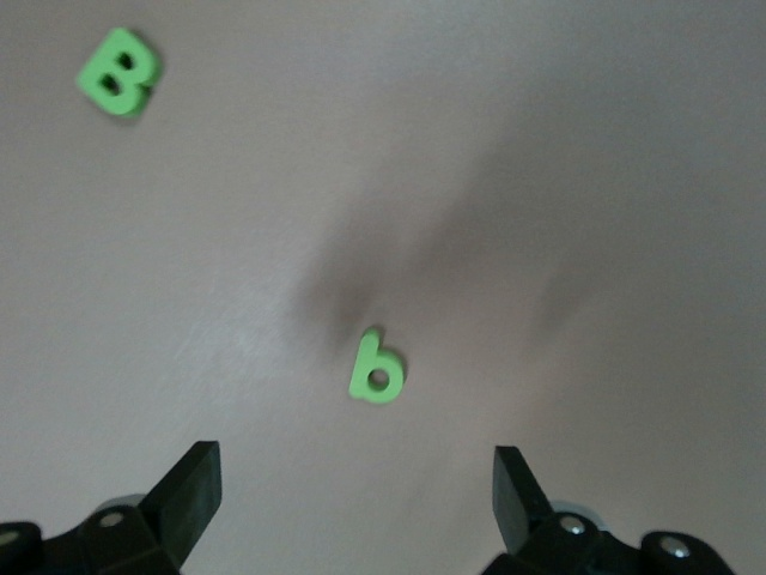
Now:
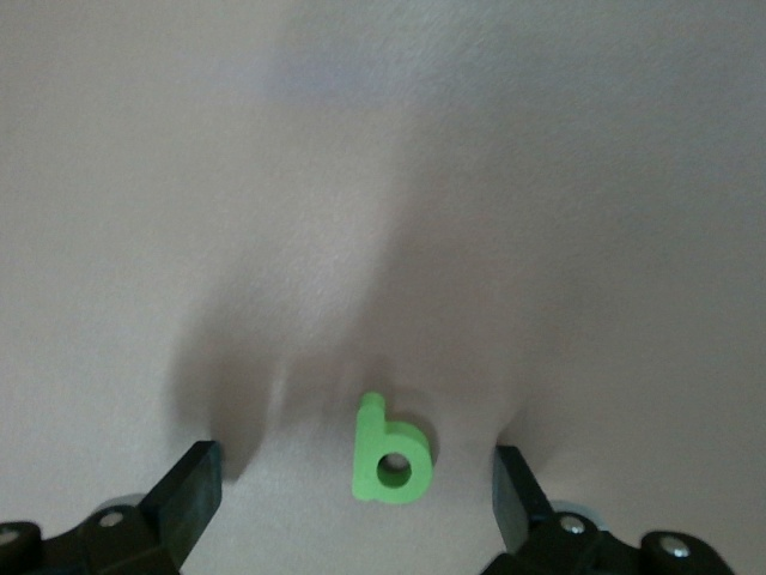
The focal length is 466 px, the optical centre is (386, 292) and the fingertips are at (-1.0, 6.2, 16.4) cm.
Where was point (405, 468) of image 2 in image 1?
[385, 382]
